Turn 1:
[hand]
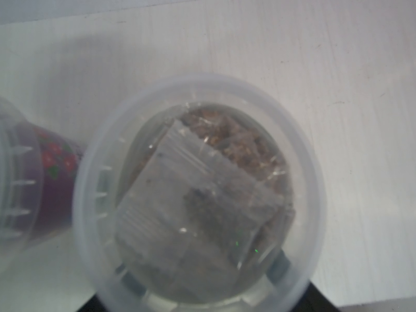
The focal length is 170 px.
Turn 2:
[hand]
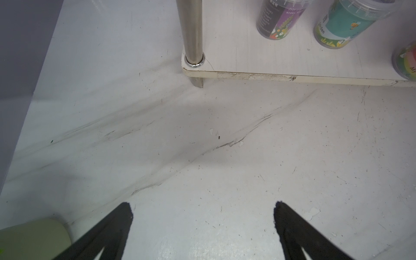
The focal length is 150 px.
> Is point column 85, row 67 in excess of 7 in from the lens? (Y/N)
Y.
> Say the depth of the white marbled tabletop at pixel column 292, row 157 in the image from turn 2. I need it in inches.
9.8 in.
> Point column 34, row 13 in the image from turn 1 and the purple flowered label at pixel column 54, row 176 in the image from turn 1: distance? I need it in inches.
5.4 in.
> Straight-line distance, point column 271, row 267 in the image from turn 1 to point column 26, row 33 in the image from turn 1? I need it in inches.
8.1 in.
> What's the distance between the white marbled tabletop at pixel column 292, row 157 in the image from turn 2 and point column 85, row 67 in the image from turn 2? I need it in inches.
16.7 in.
